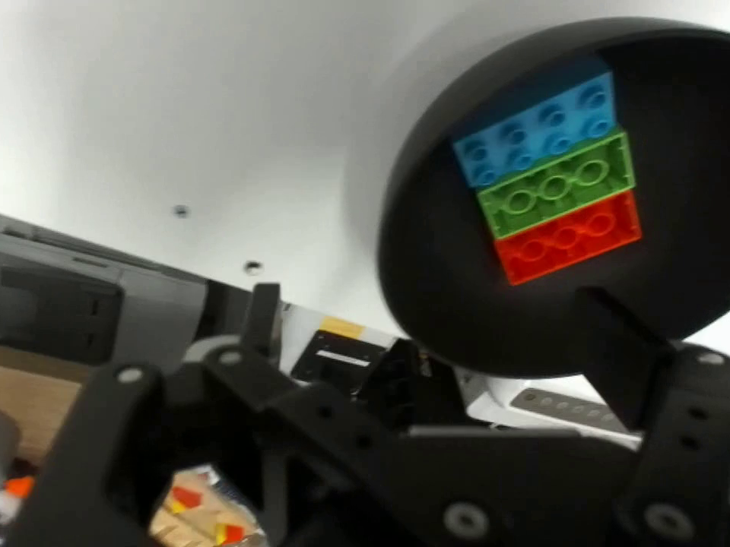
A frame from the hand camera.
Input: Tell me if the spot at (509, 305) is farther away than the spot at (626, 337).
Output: Yep.
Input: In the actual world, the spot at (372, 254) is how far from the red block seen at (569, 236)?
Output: Just about 3.8 in.
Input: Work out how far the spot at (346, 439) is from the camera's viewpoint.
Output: It's about 3.3 in away.
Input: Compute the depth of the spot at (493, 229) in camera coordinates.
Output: Estimated at 10.6 in.
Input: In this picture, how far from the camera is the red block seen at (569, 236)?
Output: It's 10.9 in away.
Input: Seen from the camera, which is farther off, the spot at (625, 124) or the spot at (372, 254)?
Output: It's the spot at (372, 254).
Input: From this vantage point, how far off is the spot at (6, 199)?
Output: Its depth is about 10.1 in.
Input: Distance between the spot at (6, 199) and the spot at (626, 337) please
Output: That's roughly 10.5 in.
